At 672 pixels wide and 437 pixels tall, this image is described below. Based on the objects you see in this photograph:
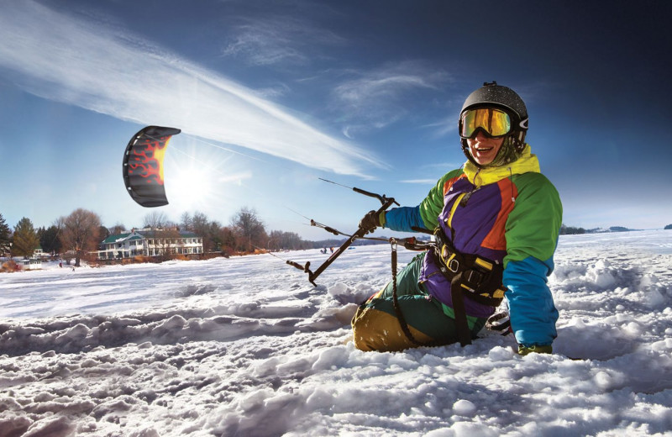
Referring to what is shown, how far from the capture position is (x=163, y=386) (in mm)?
2234

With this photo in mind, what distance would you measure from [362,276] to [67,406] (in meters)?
7.22

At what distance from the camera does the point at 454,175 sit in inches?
121

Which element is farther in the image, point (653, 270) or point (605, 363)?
point (653, 270)

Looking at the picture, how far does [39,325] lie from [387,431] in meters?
4.73

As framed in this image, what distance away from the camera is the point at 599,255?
12.1 metres

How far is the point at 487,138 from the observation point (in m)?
2.46

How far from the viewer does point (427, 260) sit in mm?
2850

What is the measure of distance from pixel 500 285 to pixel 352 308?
6.90 feet

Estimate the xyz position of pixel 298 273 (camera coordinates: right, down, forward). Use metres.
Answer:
(-1.27, 1.88, 10.84)

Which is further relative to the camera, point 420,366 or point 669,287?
point 669,287

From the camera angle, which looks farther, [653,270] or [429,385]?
[653,270]

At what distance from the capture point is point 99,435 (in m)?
1.68

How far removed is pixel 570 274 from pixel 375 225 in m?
5.02

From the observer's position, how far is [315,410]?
1486 mm

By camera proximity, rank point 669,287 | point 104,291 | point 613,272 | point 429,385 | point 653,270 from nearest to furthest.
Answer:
point 429,385 < point 669,287 < point 613,272 < point 653,270 < point 104,291

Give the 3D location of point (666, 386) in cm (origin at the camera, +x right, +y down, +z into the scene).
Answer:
(179, 91, 172)

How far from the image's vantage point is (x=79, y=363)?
109 inches

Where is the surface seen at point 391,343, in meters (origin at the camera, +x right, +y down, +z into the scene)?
(0.42, 0.95, 2.43)

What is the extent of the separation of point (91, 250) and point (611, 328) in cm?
6698

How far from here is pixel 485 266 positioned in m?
2.33

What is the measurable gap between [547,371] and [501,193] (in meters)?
1.22

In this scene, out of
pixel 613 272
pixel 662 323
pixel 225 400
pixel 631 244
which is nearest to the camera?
pixel 225 400
